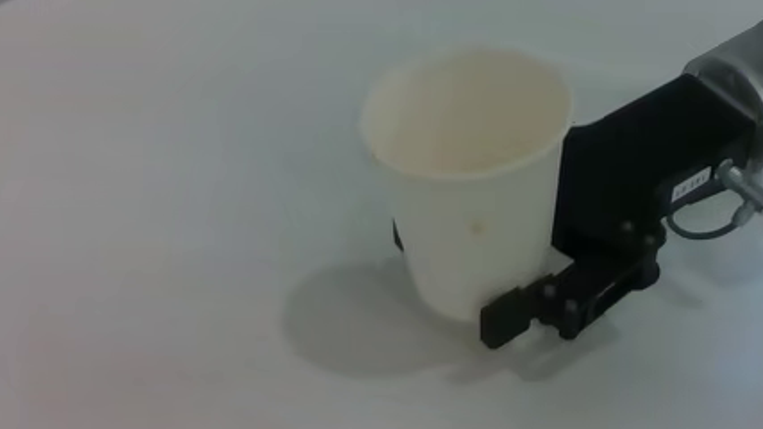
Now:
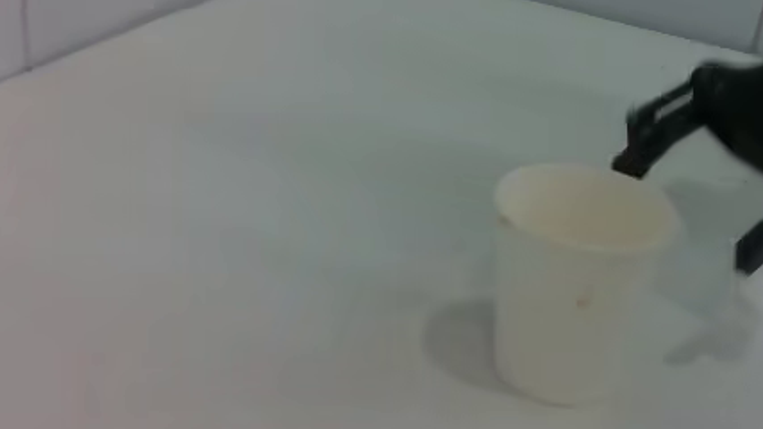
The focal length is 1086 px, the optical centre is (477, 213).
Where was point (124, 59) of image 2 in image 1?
[53, 10]
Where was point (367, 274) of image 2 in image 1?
[331, 234]
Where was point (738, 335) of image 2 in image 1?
[720, 276]
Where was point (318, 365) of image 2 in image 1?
[287, 337]
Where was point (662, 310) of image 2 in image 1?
hidden
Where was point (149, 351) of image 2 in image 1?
[103, 333]
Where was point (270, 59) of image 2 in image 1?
[211, 3]
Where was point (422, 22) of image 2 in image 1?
out of view
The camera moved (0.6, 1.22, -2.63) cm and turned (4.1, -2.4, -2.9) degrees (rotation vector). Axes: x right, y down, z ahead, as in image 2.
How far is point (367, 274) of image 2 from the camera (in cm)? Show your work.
Same point in image 1: (331, 234)
Lens distortion: small
Corrected for the turn = (331, 234) rotated by (-4.1, 2.4, 2.9) degrees = (374, 305)
Disparity in y = 305 - 274 = 31 px
Pixels from centre = 305 - 213 = 92 px
Depth = (focal length * move down - pixels from centre * move ahead) / disparity = (1086 * 1.22 - 92 * (-2.63)) / 31 = (1324.92 - (-241.96)) / 31 = 1566.88 / 31 = 50.5 cm
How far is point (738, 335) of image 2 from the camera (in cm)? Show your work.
Same point in image 1: (720, 276)
Lens distortion: small
Corrected for the turn = (720, 276) rotated by (-4.1, 2.4, 2.9) degrees = (765, 369)
Disparity in y = 369 - 335 = 34 px
Pixels from centre = 369 - 213 = 156 px
Depth = (focal length * move down - pixels from centre * move ahead) / disparity = (1086 * 1.22 - 156 * (-2.63)) / 34 = (1324.92 - (-410.28)) / 34 = 1735.2 / 34 = 51.0 cm
